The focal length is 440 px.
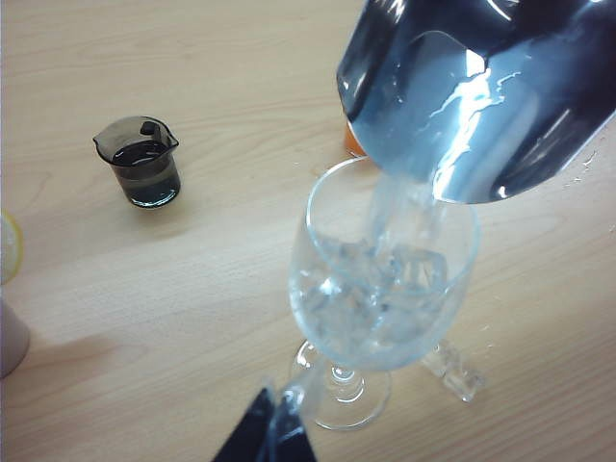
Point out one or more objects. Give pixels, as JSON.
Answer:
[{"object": "scoop", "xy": [480, 95]}]

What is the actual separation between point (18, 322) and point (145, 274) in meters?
0.092

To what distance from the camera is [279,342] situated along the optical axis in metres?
0.337

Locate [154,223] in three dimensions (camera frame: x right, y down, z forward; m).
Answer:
(-0.145, -0.008, 0.392)

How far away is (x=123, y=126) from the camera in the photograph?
14.91 inches

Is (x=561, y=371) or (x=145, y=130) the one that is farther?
(x=145, y=130)

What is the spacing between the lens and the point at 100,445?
0.954ft

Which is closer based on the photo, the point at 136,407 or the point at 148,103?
the point at 136,407

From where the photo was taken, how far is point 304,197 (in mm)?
418

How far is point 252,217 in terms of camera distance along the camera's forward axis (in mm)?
402

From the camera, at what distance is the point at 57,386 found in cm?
31.0

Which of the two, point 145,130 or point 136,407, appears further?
point 145,130

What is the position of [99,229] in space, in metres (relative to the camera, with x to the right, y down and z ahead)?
(-0.190, -0.002, 0.385)

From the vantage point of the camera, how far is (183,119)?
1.537ft

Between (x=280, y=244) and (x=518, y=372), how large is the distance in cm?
21.5

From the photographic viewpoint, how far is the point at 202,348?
0.331m

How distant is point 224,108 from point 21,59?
255 millimetres

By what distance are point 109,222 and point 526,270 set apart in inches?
14.58
